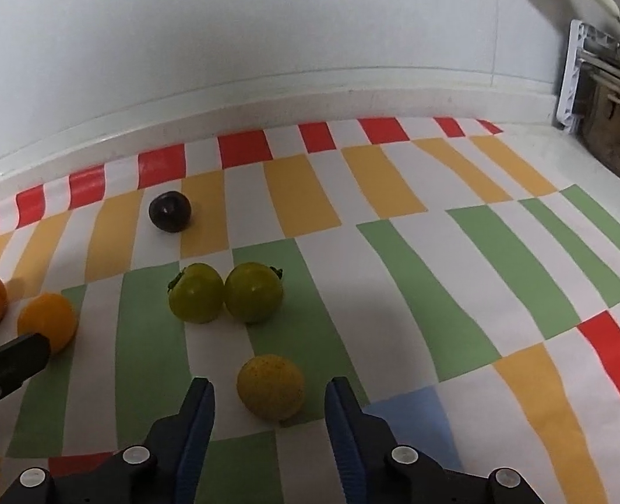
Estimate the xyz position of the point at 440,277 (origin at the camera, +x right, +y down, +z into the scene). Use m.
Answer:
(0.073, 0.013, 0.191)

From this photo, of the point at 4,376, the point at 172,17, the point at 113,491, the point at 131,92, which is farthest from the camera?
the point at 131,92

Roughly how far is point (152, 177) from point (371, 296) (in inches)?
8.57

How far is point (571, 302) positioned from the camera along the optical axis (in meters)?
0.173

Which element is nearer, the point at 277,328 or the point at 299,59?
the point at 277,328

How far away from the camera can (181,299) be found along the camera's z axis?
15.9cm

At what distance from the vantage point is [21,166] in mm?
263

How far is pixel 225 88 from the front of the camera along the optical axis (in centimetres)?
30.0

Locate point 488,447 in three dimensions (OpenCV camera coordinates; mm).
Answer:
(75, 76, 117)

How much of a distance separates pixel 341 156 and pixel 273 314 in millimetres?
176

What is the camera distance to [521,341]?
0.156 metres

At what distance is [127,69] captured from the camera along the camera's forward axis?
25.8 centimetres

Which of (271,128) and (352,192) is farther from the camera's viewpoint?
(271,128)

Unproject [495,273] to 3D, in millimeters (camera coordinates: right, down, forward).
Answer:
(110, 10, 192)

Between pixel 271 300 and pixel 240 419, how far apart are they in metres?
0.056

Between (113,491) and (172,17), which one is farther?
(172,17)

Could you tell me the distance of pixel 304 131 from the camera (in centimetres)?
32.0

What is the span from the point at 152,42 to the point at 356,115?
7.96 inches

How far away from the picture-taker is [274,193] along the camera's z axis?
25.9 centimetres

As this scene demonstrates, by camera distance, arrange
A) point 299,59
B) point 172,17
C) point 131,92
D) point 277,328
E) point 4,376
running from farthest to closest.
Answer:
1. point 299,59
2. point 131,92
3. point 172,17
4. point 277,328
5. point 4,376

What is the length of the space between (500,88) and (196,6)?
1.145 ft

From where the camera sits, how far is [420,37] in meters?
0.317

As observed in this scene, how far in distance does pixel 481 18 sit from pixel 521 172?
0.194m
